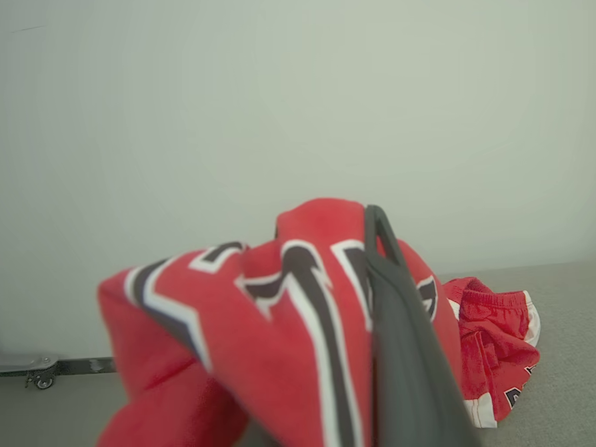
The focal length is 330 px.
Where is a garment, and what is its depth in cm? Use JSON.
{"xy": [497, 315], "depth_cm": 40.6}
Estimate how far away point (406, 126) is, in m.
0.775
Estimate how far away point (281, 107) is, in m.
0.745
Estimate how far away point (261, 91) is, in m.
0.730
